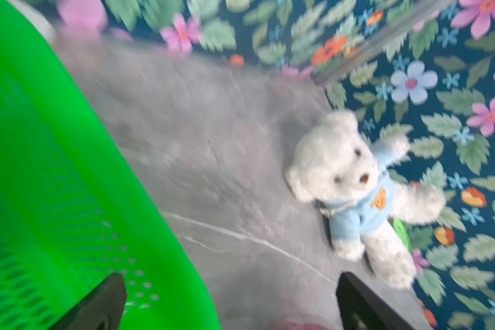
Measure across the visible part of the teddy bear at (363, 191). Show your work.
Actual size ≈ 21.2 cm
Endpoints: (336, 254), (389, 136)
Size in pixels = √((389 - 336)² + (254 - 136)²) = 129 px
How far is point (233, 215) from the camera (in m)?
0.277
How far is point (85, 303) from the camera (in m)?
0.076
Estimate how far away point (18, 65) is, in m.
0.108
